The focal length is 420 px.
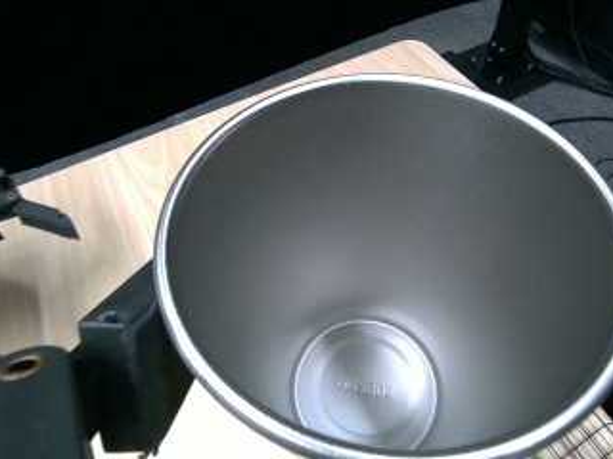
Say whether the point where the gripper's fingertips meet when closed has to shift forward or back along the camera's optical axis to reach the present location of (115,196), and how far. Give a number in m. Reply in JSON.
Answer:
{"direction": "forward", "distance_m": 0.315}

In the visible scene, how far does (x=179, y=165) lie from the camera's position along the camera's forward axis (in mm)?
440

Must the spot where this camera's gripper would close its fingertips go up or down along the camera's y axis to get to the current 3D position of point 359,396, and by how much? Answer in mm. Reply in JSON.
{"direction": "down", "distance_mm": 38}

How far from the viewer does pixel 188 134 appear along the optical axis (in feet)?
1.526

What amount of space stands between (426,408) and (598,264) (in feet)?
0.184

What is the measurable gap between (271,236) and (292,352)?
38mm

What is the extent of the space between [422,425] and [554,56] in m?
1.733

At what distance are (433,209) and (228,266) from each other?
0.168 ft

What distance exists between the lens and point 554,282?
8.0 centimetres

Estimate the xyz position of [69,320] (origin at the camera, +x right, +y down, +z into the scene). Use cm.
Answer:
(-19.2, 7.4, 35.4)

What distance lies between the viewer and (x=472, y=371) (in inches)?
3.85

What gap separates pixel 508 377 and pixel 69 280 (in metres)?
0.383

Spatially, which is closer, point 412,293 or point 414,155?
point 414,155

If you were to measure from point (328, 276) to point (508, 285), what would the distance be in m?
0.048

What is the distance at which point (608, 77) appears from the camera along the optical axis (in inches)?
52.83

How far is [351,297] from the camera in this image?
0.125m

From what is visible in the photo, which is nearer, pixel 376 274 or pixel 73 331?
pixel 376 274

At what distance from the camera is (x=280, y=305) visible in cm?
11.0

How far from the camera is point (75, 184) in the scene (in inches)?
17.36

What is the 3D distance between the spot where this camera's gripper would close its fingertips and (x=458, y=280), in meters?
0.024

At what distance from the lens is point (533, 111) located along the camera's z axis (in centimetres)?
134.1

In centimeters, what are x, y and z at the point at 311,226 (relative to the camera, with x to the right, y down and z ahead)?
(0.1, -0.1, 10.6)

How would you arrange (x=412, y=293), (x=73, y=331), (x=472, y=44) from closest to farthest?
(x=412, y=293) < (x=73, y=331) < (x=472, y=44)

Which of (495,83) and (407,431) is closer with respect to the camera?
(407,431)

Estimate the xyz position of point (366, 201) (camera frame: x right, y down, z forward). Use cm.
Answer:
(1.6, -0.7, 10.6)

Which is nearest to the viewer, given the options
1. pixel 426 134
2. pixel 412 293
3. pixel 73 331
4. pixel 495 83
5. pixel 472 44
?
pixel 426 134

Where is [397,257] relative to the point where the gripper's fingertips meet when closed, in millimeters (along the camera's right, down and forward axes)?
(8, 1, 5)
